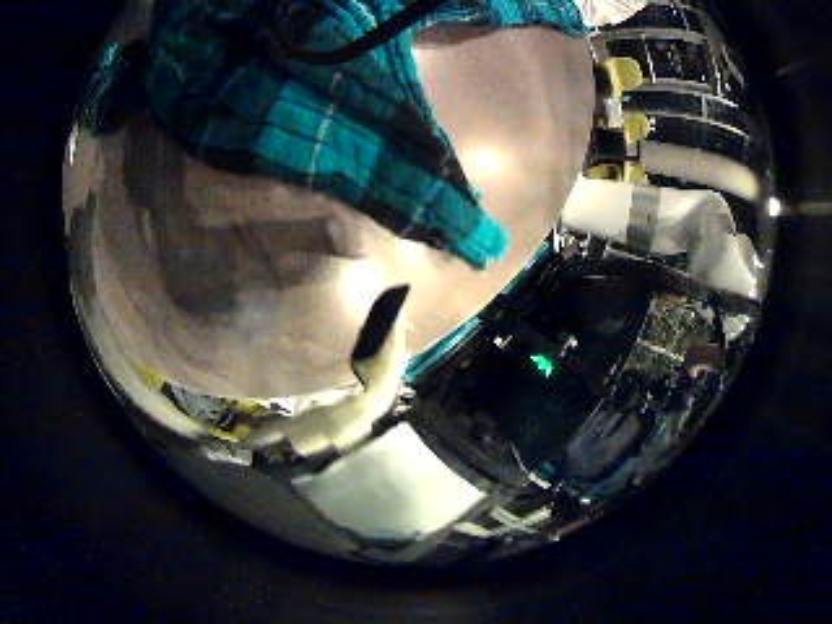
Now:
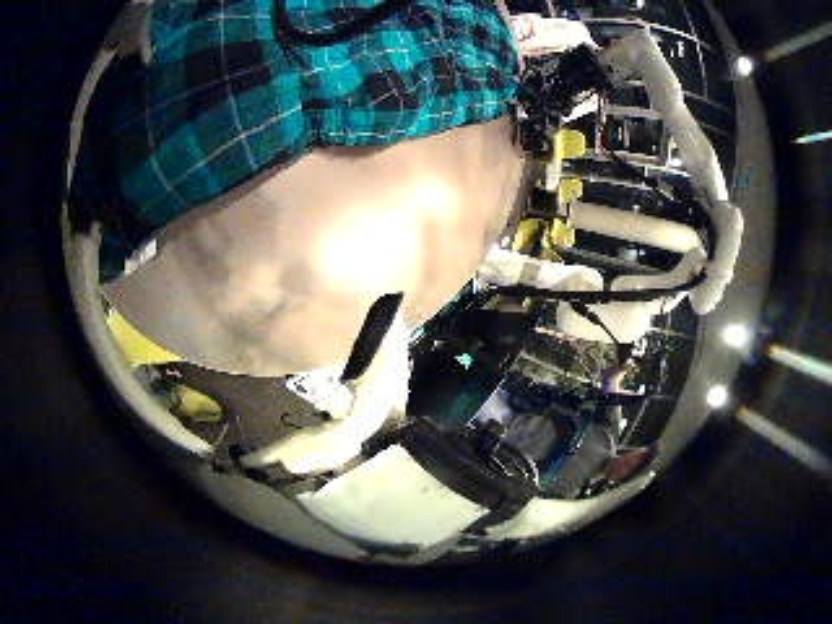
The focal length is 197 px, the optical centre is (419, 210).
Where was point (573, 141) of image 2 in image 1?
[627, 70]
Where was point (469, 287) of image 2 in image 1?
[547, 245]
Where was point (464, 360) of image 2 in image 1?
[542, 361]
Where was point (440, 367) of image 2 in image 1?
[506, 375]
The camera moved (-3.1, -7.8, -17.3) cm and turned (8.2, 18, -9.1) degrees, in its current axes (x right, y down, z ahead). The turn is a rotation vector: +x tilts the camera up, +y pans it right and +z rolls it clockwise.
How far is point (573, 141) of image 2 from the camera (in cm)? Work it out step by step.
Same point in image 1: (627, 70)
Lens distortion: too large to triangulate
Estimated depth ~ 240.2 cm
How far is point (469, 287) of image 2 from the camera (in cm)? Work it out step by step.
Same point in image 1: (547, 245)
Lens distortion: too large to triangulate
Estimated depth ~ 51.1 cm
